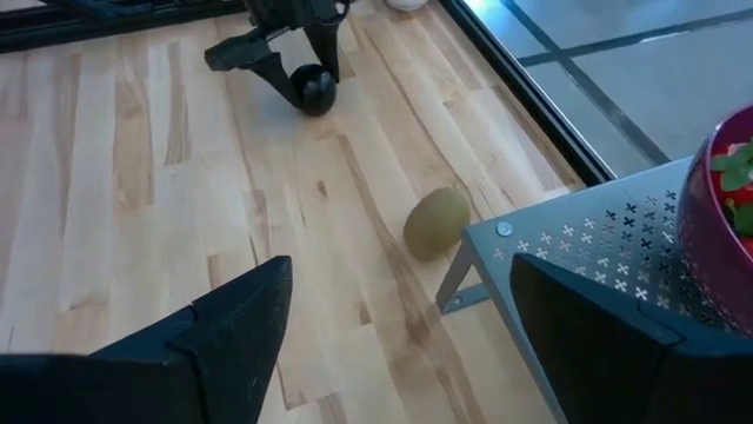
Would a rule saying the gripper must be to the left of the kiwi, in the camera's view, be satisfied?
yes
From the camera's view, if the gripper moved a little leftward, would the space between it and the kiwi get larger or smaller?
larger
